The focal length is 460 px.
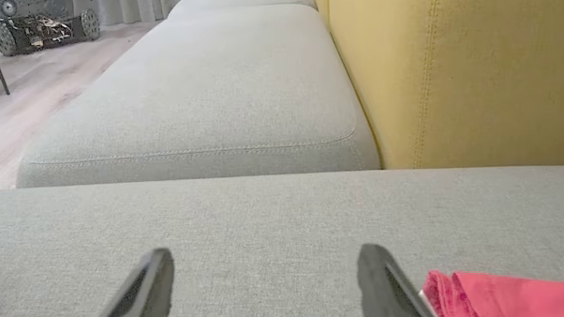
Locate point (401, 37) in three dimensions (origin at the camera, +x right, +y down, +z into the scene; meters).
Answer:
(0.150, -0.151, 0.617)

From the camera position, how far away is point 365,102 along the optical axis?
82.4 centimetres

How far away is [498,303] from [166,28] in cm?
130.6

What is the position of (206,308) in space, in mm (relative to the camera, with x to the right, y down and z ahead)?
(-52, 102, 302)

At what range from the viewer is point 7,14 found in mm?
3080

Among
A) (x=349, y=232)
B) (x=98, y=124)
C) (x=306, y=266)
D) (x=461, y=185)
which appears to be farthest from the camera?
(x=98, y=124)

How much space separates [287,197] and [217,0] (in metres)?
1.567

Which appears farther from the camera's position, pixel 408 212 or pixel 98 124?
pixel 98 124

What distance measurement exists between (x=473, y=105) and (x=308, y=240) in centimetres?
32.5

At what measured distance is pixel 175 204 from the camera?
1.450 ft

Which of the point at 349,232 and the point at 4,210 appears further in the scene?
the point at 4,210

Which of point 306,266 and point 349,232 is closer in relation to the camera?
point 306,266

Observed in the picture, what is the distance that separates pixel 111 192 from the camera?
496mm

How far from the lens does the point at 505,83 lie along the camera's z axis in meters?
0.564

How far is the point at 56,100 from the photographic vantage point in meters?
2.098

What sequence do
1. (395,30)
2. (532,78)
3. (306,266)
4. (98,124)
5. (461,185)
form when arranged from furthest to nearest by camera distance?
(98,124) → (395,30) → (532,78) → (461,185) → (306,266)

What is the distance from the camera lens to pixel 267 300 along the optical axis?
0.306 m

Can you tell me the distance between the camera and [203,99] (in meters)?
0.764

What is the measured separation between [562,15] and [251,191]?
38.7cm

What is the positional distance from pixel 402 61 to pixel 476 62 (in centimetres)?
9.3

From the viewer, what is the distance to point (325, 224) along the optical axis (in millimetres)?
387

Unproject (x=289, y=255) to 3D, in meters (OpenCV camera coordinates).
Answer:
(0.005, 0.075, 0.350)

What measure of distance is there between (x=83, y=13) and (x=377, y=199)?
11.098 ft
